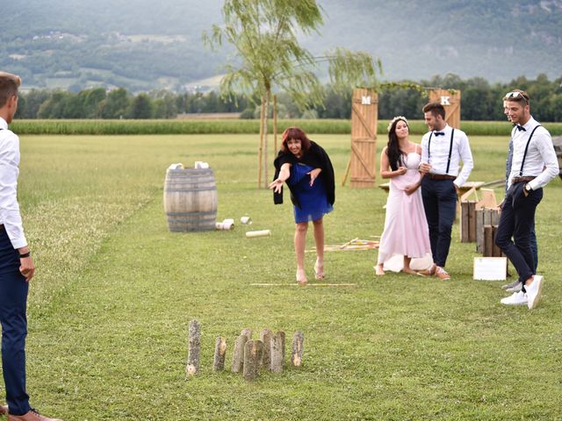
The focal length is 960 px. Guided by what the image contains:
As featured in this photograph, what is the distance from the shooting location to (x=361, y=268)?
1280 centimetres

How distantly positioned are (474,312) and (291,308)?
189cm

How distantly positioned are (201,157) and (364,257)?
33261 mm

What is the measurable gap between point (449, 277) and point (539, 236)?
4.83m

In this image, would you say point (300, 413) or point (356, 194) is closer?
point (300, 413)

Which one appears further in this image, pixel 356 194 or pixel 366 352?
pixel 356 194

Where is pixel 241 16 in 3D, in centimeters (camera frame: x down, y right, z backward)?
(-545, -109, -2675)

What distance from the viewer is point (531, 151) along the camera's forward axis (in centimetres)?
974

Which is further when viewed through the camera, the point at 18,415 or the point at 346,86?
the point at 346,86

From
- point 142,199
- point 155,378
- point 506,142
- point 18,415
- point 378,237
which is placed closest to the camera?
point 18,415

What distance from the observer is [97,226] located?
1812cm

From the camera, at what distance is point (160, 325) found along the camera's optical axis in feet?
29.8

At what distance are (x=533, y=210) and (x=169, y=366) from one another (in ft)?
14.6

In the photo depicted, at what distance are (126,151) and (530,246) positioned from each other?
45.1m

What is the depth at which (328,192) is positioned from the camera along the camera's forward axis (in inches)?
459

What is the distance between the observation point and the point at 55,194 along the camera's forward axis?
85.3 ft

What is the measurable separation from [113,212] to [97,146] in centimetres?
4061

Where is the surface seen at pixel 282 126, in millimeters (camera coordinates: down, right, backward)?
(-6654, 105, -75812)

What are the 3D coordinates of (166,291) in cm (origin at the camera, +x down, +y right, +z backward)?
(94, -133, -1106)

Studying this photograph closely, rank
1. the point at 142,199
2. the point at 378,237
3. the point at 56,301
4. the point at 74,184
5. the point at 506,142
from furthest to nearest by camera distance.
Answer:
the point at 506,142 → the point at 74,184 → the point at 142,199 → the point at 378,237 → the point at 56,301

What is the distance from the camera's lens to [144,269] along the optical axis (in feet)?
42.0

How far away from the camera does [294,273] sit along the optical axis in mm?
12461

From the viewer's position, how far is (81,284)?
37.8 feet
